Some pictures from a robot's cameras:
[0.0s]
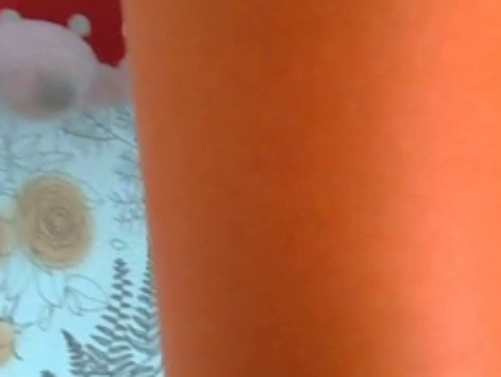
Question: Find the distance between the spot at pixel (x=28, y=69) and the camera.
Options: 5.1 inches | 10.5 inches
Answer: 10.5 inches

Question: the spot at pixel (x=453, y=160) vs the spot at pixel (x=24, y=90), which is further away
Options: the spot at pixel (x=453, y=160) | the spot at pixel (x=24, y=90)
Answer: the spot at pixel (x=24, y=90)

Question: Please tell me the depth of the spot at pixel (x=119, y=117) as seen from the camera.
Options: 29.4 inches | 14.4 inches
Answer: 14.4 inches

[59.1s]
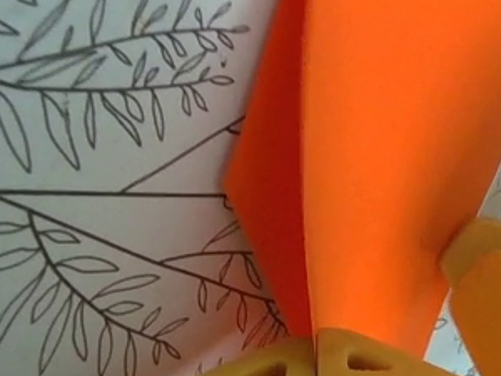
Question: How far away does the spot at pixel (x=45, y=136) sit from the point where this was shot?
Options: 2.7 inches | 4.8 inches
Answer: 2.7 inches

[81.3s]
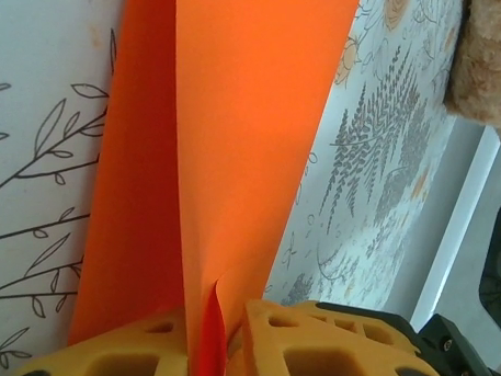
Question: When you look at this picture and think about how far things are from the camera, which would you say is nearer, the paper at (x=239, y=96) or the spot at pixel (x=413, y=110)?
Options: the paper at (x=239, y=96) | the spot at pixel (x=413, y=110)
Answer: the paper at (x=239, y=96)

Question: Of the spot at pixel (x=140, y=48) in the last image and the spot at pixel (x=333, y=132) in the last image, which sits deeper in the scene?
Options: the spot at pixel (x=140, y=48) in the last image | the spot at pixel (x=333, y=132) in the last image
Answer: the spot at pixel (x=333, y=132) in the last image

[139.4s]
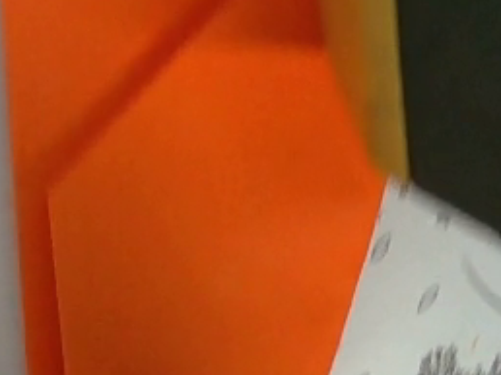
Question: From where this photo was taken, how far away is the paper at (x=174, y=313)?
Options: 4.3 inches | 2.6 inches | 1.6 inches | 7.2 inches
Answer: 4.3 inches

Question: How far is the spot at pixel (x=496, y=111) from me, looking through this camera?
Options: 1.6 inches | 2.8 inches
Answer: 2.8 inches

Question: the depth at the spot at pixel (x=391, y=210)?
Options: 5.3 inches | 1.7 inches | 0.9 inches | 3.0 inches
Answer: 5.3 inches

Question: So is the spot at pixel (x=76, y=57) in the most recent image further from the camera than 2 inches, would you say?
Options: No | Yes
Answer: Yes

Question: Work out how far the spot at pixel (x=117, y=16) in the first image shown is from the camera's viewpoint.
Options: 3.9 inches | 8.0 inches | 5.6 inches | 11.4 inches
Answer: 11.4 inches

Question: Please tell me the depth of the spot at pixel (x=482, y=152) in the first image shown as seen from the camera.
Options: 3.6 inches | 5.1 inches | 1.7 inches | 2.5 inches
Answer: 1.7 inches

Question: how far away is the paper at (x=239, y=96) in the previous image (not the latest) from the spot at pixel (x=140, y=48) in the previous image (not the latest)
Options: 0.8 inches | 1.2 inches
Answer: 1.2 inches

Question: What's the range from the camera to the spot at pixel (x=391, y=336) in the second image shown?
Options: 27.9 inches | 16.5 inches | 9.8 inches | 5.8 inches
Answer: 5.8 inches

